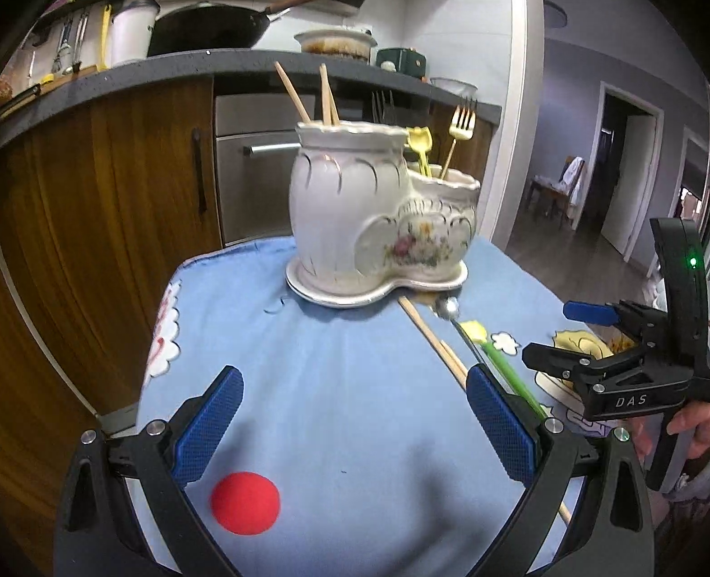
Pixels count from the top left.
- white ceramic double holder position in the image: (379, 222)
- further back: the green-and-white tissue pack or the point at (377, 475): Not found.
